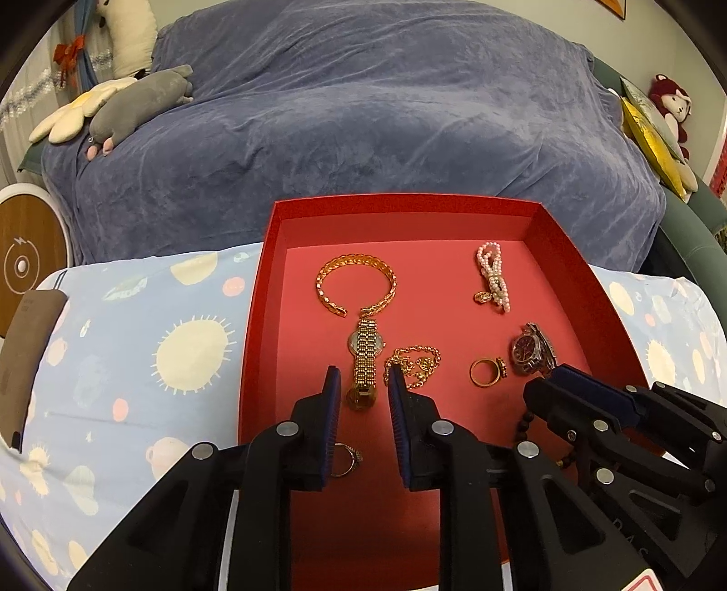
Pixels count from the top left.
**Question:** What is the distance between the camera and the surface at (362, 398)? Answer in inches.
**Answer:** 6.1 inches

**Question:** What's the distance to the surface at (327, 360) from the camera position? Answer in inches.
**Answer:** 6.9 inches

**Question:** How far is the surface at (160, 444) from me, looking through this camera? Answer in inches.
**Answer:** 5.1 inches

